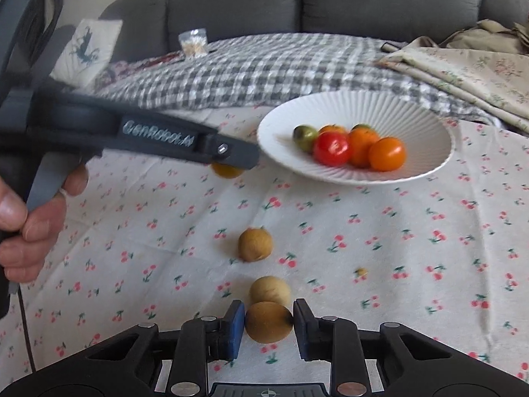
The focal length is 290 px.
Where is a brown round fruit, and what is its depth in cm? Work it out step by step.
Position in the image: (269, 320)
Edge pixels: (269, 301), (269, 343)
Span in the image = 343 - 301 = 42 px
Actual span ≈ 2.0 cm
Depth = focal length * actual span / span in the image = 290 * 2.0 / 42 = 13.8 cm
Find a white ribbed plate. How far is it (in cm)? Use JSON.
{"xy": [392, 116], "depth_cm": 31.2}
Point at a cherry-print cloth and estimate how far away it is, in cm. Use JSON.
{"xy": [466, 255], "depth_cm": 19.2}
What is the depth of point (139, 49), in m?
0.956
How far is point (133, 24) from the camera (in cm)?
89.9
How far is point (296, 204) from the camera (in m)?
0.265
